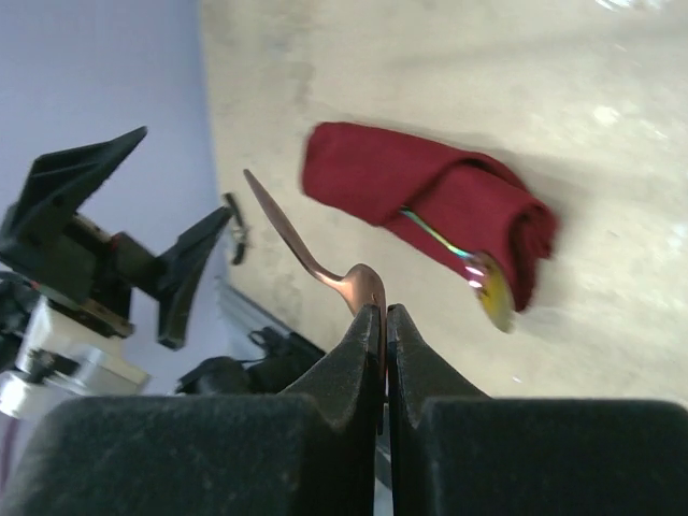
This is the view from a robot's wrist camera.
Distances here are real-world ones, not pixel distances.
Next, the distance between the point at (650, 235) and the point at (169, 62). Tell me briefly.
70.7 cm
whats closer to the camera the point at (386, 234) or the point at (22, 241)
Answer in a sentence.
That's the point at (22, 241).
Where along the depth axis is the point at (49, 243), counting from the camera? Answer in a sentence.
The camera is 30.9 cm from the point at (49, 243).
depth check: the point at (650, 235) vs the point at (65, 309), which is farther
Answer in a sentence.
I think the point at (65, 309).
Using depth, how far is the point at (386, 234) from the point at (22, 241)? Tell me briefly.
Roughly 27.5 cm in a straight line.
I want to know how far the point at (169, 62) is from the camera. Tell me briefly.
Depth: 72.9 cm.
